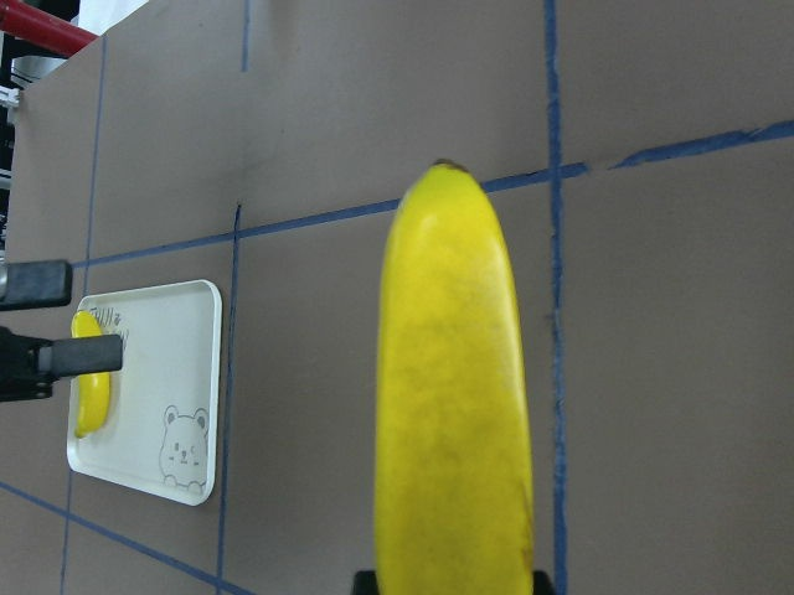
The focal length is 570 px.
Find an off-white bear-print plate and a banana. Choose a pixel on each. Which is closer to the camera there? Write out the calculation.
Off-white bear-print plate: pixel (153, 446), depth ~ 75.3 cm
Banana: pixel (453, 461), depth ~ 11.8 cm
Compare the depths: 11.8 < 75.3
Closer to the camera: banana
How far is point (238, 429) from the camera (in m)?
0.649
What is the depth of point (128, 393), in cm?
80.7
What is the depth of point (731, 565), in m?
0.343
